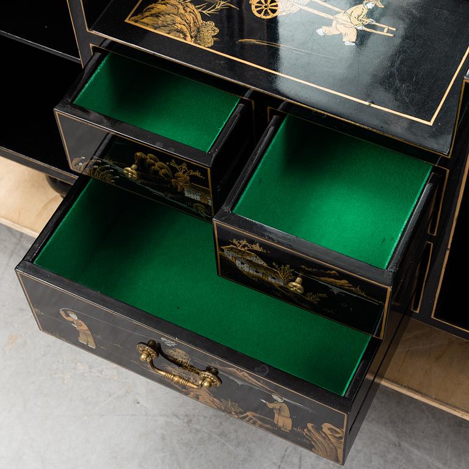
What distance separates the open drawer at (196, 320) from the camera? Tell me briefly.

The depth of the open drawer at (196, 320) is 1.53 meters.

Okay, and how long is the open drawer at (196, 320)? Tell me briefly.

The length of the open drawer at (196, 320) is about 0.40 meters.

